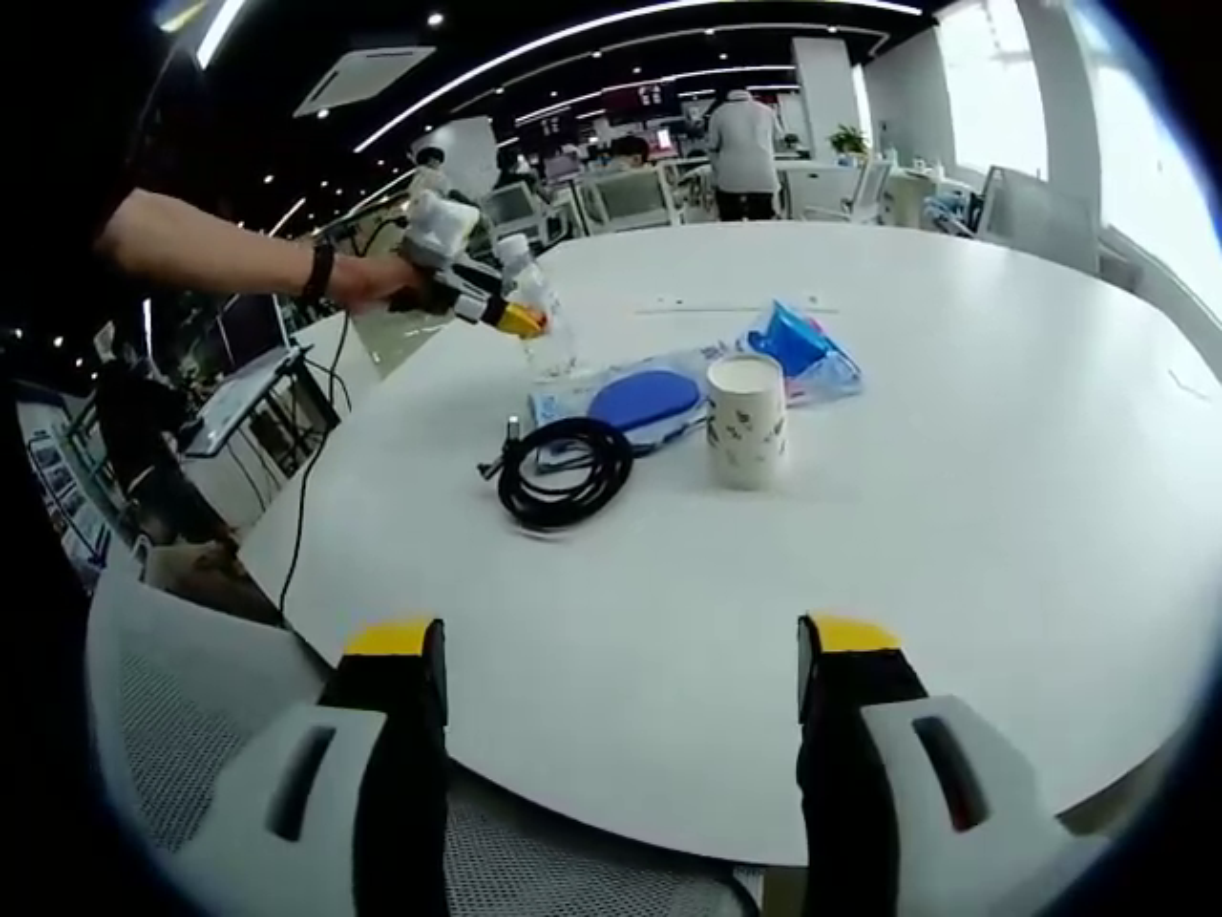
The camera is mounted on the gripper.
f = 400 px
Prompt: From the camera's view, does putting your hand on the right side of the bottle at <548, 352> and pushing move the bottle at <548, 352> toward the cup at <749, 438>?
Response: no

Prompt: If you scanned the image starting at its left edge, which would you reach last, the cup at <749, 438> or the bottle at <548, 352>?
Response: the cup

